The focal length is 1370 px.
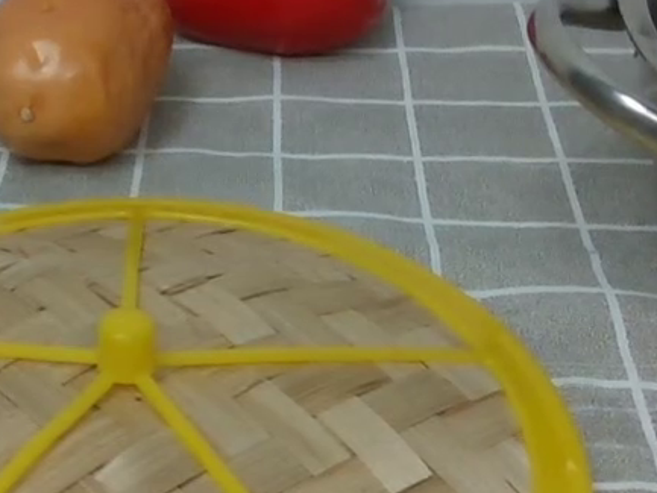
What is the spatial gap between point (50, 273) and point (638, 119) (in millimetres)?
153

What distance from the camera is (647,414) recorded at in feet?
1.23

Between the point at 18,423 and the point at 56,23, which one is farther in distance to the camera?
the point at 56,23

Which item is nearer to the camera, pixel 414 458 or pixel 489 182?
pixel 414 458

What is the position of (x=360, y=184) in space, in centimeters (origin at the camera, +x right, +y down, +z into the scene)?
(1.0, -2.0, 45.6)

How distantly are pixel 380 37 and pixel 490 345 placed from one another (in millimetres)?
205

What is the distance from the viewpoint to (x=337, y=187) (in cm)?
45.4

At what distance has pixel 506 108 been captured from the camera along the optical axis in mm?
500

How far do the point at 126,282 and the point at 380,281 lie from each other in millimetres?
71

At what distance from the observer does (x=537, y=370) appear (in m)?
0.36

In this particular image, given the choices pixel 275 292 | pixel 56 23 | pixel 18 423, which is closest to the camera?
pixel 18 423

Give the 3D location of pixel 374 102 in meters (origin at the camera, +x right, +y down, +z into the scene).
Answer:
(0.015, -0.051, 0.499)

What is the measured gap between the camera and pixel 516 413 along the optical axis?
0.34m

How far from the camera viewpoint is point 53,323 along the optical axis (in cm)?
33.7

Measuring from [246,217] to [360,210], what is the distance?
4.8 centimetres

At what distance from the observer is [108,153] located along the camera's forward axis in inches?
17.84

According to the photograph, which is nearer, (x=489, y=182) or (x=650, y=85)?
(x=650, y=85)

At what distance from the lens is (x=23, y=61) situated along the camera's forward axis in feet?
1.40

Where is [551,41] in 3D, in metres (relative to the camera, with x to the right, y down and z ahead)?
(0.057, -0.053, 0.379)

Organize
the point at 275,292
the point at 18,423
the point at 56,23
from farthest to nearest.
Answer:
the point at 56,23 → the point at 275,292 → the point at 18,423

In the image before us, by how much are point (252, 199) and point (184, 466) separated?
0.16 m

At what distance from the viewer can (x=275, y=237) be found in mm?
398

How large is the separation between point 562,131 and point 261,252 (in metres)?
0.15
